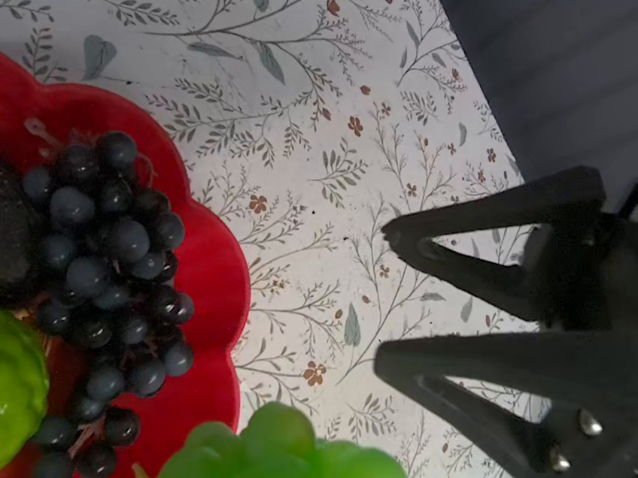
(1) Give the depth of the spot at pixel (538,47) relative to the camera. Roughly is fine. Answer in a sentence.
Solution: The distance between the lens and the spot at pixel (538,47) is 586 mm.
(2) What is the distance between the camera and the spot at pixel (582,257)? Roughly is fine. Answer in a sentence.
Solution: Relative to the camera, the spot at pixel (582,257) sits at a depth of 185 mm.
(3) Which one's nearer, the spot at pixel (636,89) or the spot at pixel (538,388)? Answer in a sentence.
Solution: Of the two, the spot at pixel (636,89) and the spot at pixel (538,388), the one nearest the camera is the spot at pixel (538,388).
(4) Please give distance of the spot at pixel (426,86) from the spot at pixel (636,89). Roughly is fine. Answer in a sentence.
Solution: The spot at pixel (426,86) and the spot at pixel (636,89) are 233 mm apart.
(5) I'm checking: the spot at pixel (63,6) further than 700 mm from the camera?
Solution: No.
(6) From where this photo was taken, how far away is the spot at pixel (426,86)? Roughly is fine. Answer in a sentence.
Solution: The photo places the spot at pixel (426,86) at a depth of 526 mm.
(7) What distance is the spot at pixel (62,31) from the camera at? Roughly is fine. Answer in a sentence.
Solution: The spot at pixel (62,31) lies at roughly 332 mm from the camera.
